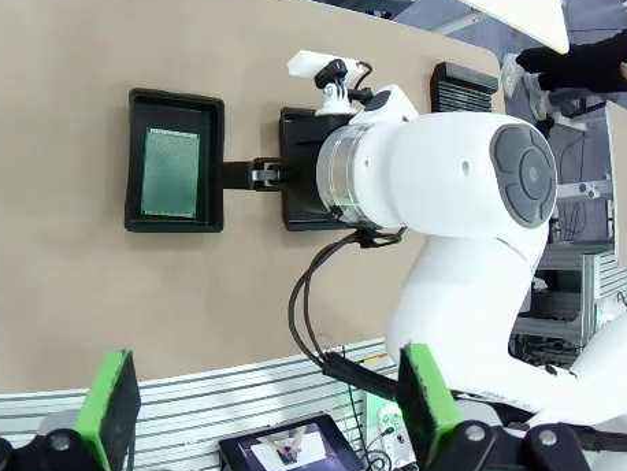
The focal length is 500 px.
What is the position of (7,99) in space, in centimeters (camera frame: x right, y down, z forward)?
(-38.9, -17.2, 53.0)

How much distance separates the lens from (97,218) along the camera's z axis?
604mm

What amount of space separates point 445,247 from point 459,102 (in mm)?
694

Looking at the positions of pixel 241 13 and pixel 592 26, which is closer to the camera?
pixel 241 13

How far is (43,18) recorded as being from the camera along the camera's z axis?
54.9 centimetres

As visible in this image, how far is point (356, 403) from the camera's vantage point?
1.02m

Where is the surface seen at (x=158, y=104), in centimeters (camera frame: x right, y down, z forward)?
(-21.4, -18.1, 64.5)

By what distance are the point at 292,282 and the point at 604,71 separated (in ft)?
7.67

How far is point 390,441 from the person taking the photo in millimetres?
1036

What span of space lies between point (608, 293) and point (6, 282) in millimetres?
2060

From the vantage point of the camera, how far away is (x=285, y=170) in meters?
0.47

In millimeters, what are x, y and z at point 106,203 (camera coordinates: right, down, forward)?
(-272, -41, 610)

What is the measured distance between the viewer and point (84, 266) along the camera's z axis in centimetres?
59.4

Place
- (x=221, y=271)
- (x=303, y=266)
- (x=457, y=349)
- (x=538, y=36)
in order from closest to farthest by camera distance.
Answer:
(x=457, y=349), (x=221, y=271), (x=303, y=266), (x=538, y=36)

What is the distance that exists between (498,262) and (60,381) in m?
0.55

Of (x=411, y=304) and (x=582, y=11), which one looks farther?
(x=582, y=11)

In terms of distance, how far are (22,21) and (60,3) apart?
0.06 metres

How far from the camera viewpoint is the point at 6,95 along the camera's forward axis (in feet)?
1.73

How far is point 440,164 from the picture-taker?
305 millimetres

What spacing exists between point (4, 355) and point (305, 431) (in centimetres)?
58.4

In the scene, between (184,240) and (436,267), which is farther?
(184,240)

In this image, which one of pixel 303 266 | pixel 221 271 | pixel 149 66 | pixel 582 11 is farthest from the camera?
pixel 582 11

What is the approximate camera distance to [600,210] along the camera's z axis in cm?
332.0
